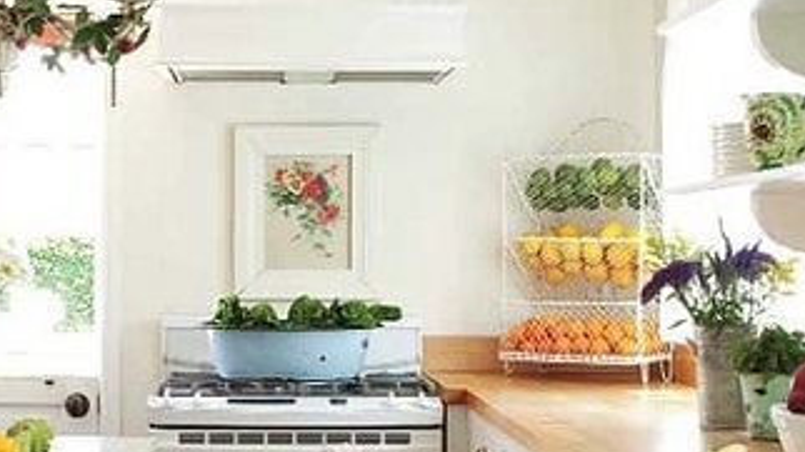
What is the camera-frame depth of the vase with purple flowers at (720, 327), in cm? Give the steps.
Edge pixels: (720, 229), (720, 431)
True size parallel to the image plane ≈ 39.4 cm
Size in pixels = 431 - 229 = 202 px
Focal length ≈ 1550 px
Distance = focal length * true size / size in pixels = 1550 * 39.4 / 202 = 302.3 cm
